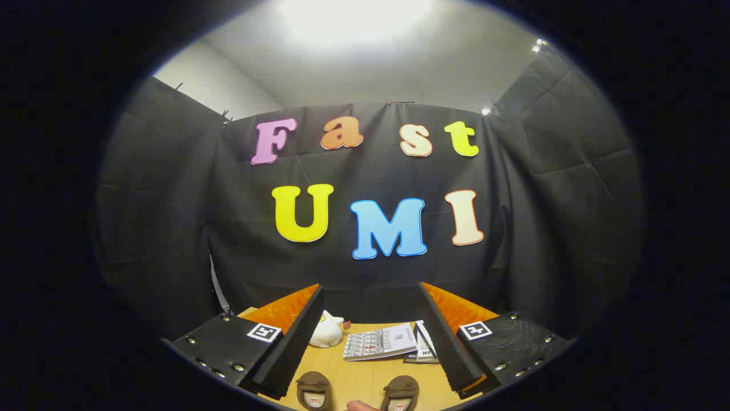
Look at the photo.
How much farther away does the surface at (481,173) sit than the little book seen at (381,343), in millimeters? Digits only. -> 401
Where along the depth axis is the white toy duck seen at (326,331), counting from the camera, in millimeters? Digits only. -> 510
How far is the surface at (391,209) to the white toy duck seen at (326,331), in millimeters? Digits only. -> 650
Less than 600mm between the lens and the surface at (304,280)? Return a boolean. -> false
